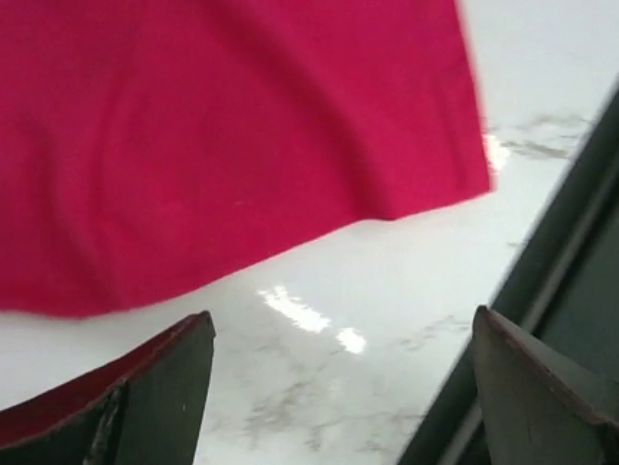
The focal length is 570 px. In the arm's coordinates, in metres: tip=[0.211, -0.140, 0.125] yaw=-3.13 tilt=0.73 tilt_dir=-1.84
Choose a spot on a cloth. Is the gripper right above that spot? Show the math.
Cloth: at (137, 100)
Going straight down, the gripper lands at: (282, 249)
Offset right in the picture ~ -0.058 m
Offset up in the picture ~ 0.067 m
Picture right, in the arm's axes = (cos(yaw), sin(yaw)) = (cos(-3.13), sin(-3.13)) = (-1.000, -0.012)
Picture up, in the arm's axes = (-sin(yaw), cos(yaw)) = (0.012, -1.000)
Move = offset right * picture right + offset up * picture up = -0.058 * (-1.000, -0.012) + 0.067 * (0.012, -1.000) = (0.059, -0.066) m
Goal = tip + move = (0.211, -0.140) + (0.059, -0.066) = (0.270, -0.206) m
Distance to move = sqrt(0.059**2 + (-0.066)**2) = 0.089 m
Lined up (within 0.02 m)? 0.089 >= 0.02, so no
